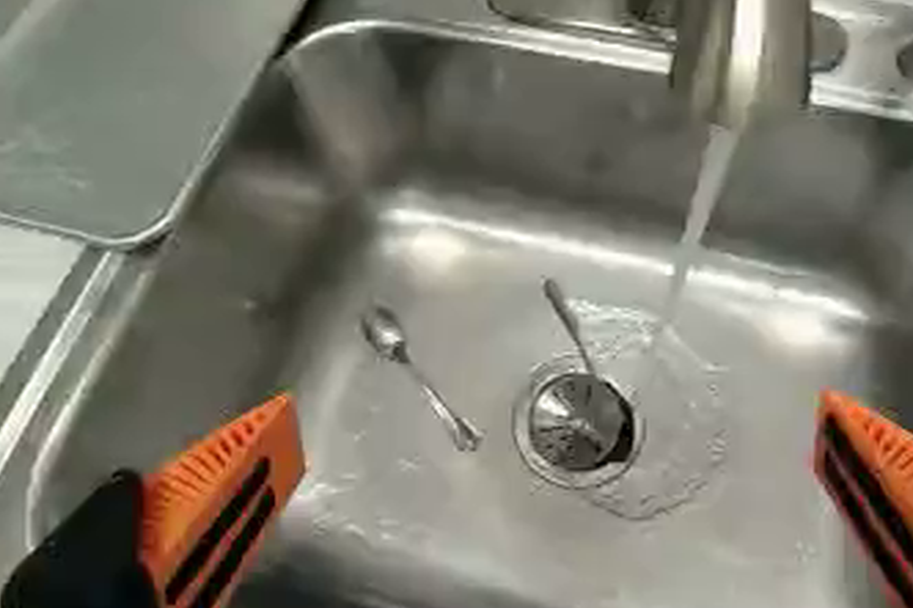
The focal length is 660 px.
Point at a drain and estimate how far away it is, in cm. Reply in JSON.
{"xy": [573, 416], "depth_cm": 58.4}
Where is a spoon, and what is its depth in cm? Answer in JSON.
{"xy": [383, 334], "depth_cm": 59.6}
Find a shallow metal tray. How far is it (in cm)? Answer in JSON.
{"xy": [72, 105], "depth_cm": 46.1}
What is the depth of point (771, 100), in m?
0.232
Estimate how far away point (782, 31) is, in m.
0.226
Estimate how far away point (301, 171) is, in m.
0.513
